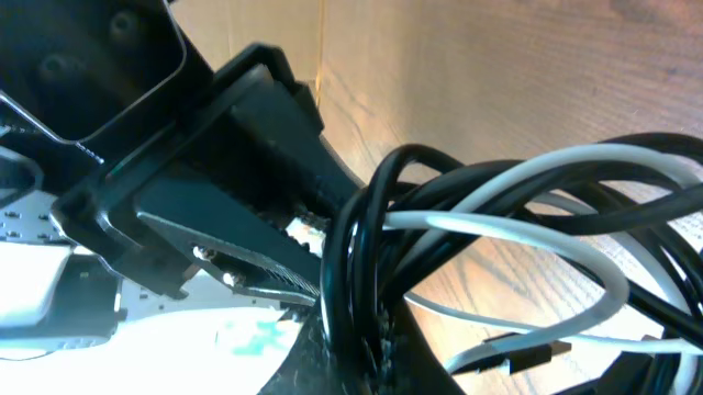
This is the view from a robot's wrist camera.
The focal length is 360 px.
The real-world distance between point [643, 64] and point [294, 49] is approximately 81 centimetres.
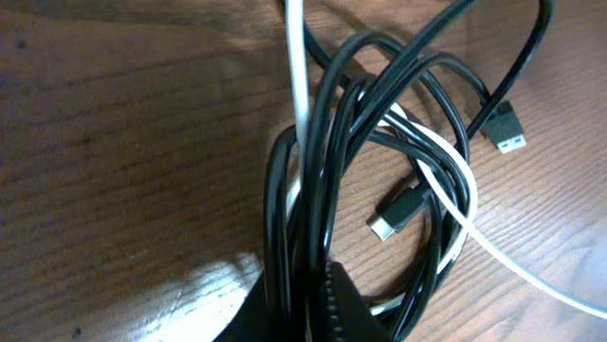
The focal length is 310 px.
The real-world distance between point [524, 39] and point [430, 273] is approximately 14 centimetres.
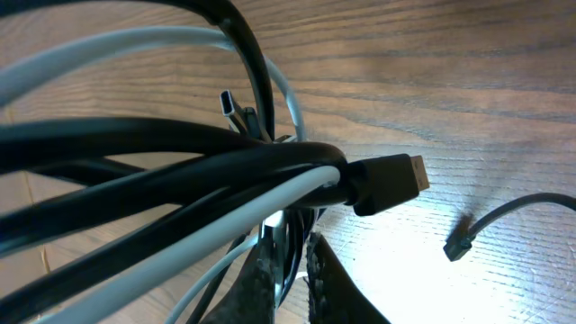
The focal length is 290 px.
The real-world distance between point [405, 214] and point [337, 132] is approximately 8 centimetres.
